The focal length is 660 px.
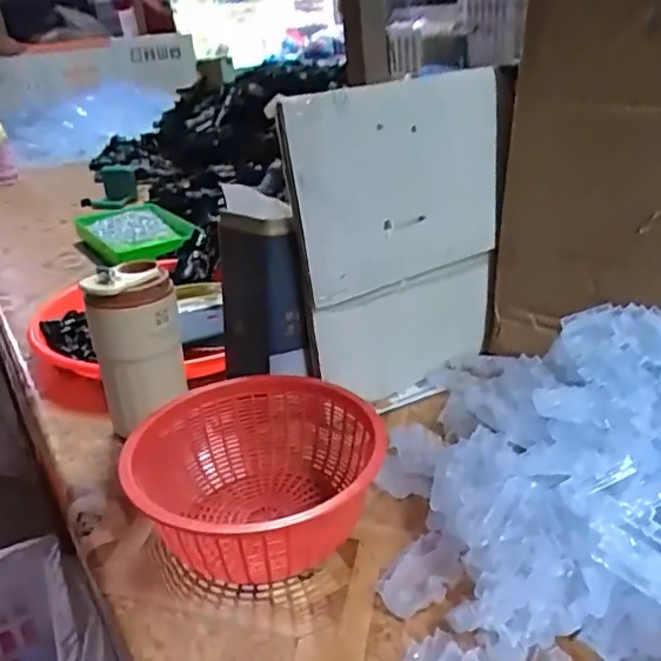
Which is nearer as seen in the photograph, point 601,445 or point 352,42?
point 601,445

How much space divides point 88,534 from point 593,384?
407 mm

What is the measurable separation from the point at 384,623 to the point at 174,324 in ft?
0.966

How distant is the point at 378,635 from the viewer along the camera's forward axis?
16.04 inches

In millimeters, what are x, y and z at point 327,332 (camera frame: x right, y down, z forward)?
(-3, 2, 585)

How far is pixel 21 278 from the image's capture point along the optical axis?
41.24 inches

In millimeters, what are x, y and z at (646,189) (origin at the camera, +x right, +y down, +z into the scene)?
(269, -120, 559)

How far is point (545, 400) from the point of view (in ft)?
1.644

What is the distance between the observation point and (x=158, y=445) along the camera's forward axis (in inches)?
19.85

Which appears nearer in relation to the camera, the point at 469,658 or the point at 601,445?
the point at 469,658

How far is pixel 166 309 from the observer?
1.836ft

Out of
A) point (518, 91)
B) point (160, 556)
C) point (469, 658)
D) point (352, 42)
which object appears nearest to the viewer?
point (469, 658)

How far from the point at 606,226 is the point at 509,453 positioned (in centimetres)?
24.2

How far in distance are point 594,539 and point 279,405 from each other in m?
0.270

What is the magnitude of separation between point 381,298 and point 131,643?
34.6 cm

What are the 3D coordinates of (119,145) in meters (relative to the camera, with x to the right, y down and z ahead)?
(-0.560, -0.491, 1.740)

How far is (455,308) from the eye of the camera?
657mm

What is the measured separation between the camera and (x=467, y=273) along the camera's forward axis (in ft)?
2.138

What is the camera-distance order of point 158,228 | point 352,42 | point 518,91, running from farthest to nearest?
point 158,228, point 518,91, point 352,42

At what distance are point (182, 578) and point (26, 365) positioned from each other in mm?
414

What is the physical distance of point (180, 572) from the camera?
18.19 inches

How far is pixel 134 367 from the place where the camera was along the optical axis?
1.840 ft

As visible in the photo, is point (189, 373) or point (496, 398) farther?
point (189, 373)
